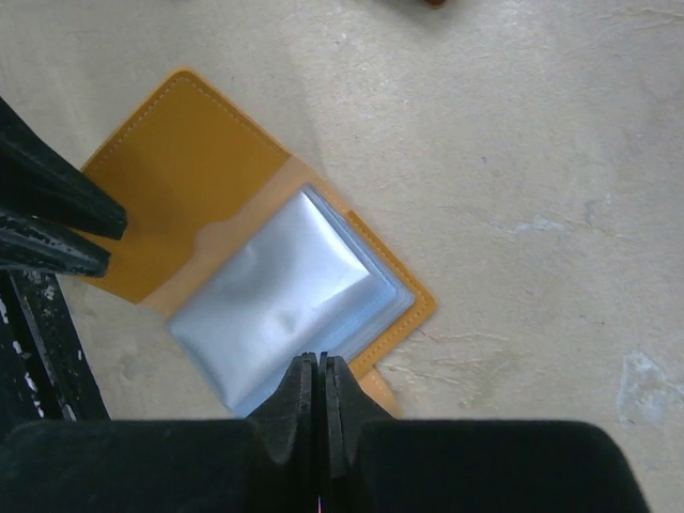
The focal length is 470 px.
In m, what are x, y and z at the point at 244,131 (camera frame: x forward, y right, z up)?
(0.184, -0.039, 0.050)

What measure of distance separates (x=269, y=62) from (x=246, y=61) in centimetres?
1.2

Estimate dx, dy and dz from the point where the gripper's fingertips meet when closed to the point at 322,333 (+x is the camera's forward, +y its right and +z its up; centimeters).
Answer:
(5.5, -0.2, 0.4)

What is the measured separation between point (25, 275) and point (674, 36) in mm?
345

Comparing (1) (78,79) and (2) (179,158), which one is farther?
(1) (78,79)

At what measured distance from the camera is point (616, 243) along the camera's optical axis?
19.6 centimetres

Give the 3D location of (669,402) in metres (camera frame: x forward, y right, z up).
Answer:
(0.194, 0.135, -0.060)

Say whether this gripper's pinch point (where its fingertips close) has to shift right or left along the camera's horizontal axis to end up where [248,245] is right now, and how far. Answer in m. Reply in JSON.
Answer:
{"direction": "left", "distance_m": 0.035}

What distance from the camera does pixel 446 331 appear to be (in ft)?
0.69

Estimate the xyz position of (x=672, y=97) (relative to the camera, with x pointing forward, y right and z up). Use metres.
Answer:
(0.191, 0.134, 0.064)

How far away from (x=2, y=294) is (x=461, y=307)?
0.25 metres

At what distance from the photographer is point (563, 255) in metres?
0.20

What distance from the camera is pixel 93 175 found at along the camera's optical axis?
17.0 centimetres

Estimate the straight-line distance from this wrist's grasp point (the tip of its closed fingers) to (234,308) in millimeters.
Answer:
77

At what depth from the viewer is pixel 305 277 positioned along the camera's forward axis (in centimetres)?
20.0

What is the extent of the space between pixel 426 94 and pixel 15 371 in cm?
26.1

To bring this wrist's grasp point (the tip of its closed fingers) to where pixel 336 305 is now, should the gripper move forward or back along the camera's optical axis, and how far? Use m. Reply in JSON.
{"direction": "forward", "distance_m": 0.051}

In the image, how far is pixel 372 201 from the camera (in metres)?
0.21

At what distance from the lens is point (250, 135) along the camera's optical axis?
186 mm

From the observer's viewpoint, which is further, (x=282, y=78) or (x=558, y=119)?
(x=282, y=78)

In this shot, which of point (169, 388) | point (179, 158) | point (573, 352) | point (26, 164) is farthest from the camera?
point (169, 388)

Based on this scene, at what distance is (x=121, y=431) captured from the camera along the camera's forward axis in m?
0.03

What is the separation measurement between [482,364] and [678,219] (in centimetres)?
9.9

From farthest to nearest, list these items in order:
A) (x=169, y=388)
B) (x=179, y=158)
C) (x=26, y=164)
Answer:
(x=169, y=388)
(x=179, y=158)
(x=26, y=164)

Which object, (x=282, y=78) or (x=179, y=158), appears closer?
(x=179, y=158)

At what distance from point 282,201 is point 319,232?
0.03 metres

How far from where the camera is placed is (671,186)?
192mm
